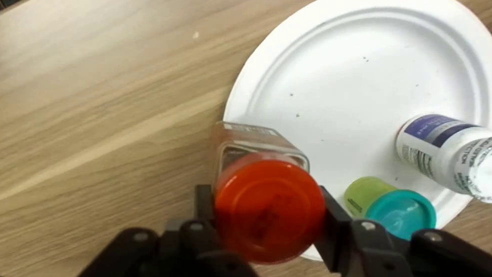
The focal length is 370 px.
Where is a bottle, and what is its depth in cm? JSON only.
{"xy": [453, 154], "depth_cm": 23.6}
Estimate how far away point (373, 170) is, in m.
0.31
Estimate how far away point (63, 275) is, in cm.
34.1
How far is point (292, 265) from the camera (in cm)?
34.1
